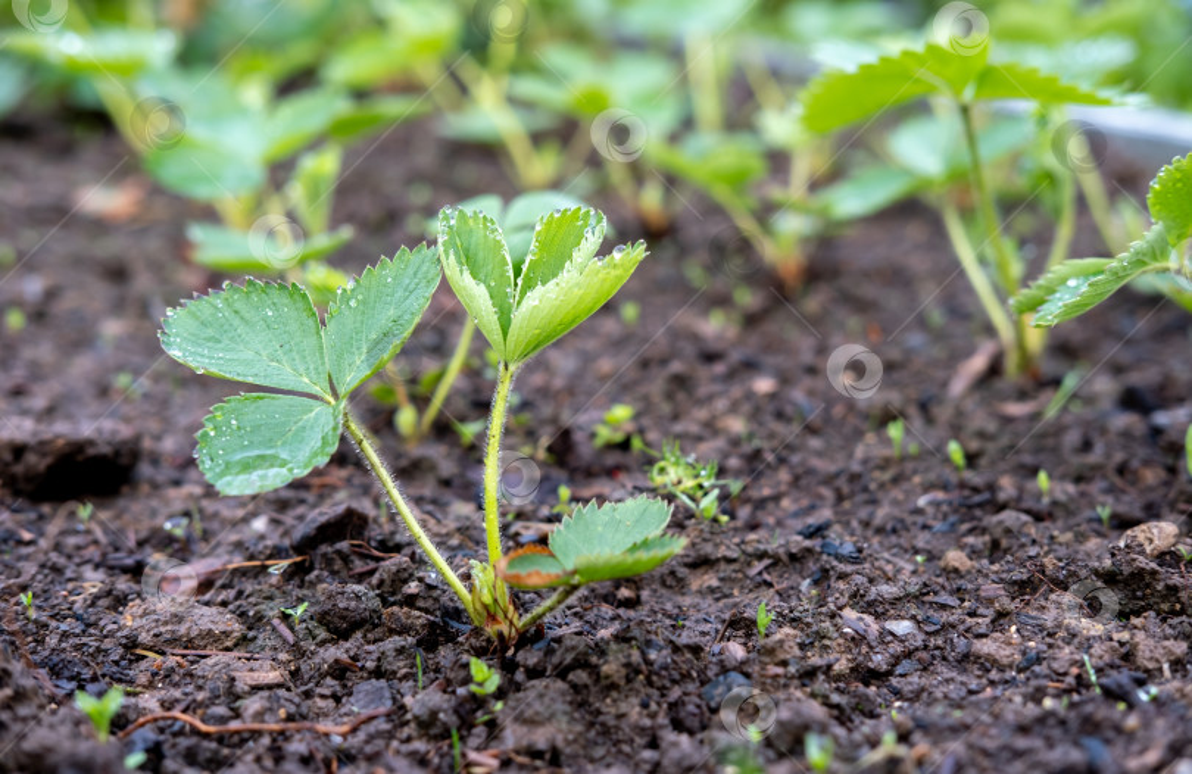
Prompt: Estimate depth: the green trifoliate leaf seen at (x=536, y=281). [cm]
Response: about 40.4cm

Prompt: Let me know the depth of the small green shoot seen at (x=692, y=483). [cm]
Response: about 46.5cm

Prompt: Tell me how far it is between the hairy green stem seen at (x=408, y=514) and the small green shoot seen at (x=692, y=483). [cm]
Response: about 10.9cm

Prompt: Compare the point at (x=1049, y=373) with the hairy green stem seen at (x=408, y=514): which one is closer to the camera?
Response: the hairy green stem seen at (x=408, y=514)

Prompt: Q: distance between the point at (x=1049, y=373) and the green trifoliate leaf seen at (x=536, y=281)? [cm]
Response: about 25.8cm

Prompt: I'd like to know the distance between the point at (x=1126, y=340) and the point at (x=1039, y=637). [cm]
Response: about 23.3cm

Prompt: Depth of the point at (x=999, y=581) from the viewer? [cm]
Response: about 43.0cm

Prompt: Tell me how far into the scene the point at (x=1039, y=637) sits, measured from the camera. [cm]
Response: about 40.1cm

